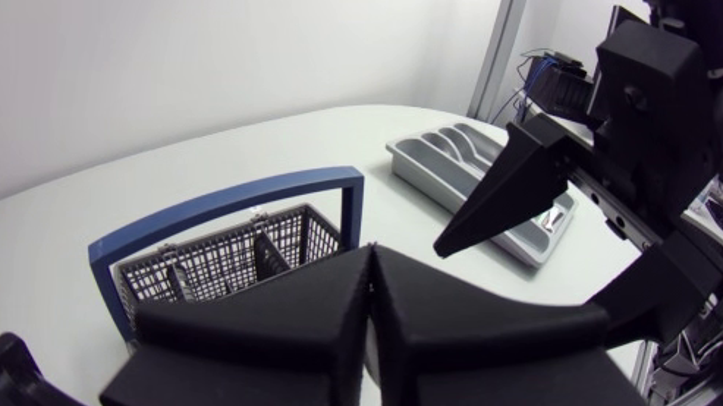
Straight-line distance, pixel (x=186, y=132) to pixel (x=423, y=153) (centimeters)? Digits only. 50.4
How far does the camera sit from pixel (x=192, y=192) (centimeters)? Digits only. 50.7
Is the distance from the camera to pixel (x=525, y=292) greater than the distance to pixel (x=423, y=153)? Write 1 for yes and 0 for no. 0
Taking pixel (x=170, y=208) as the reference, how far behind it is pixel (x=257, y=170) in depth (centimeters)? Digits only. 40.5
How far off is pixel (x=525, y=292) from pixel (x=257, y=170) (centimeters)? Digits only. 49.9
